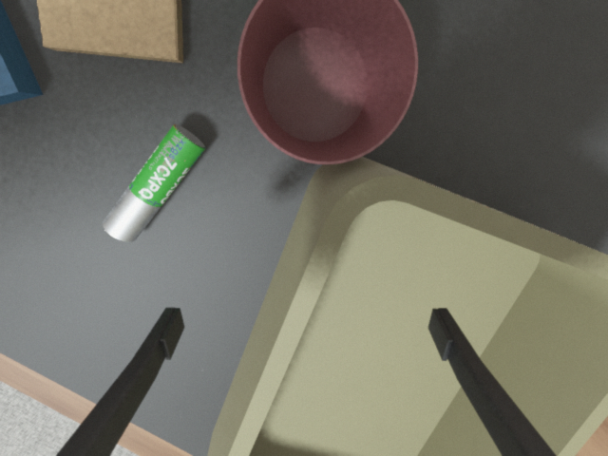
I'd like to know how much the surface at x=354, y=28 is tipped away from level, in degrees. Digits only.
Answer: 82
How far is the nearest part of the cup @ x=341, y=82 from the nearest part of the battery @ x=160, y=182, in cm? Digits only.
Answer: 3.5
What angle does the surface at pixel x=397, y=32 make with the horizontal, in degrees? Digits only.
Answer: 87
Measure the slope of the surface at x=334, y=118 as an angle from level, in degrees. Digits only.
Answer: 0
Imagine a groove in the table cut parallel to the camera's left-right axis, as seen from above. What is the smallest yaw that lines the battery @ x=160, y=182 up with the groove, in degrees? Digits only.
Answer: 49
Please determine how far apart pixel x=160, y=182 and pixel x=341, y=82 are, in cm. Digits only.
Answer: 10.3
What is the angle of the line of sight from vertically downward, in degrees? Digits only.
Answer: 18
